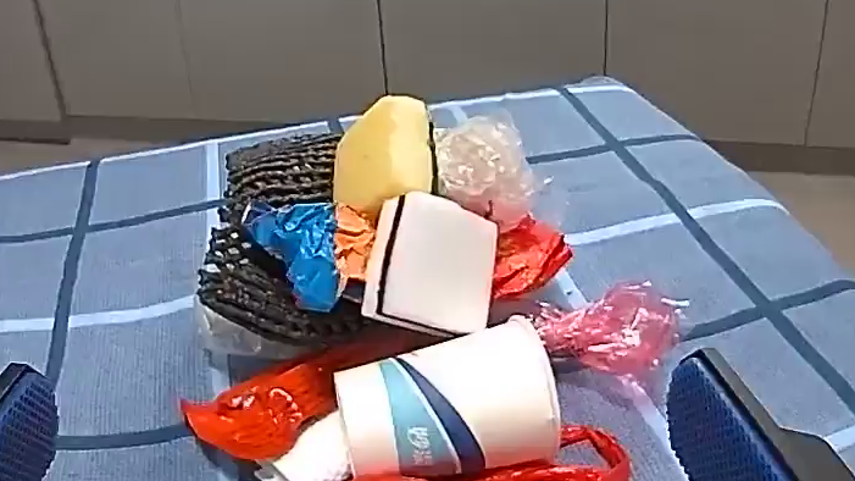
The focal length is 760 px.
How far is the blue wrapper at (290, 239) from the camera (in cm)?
34.5
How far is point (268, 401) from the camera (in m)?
0.356
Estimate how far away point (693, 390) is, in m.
0.102
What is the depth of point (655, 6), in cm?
126.9
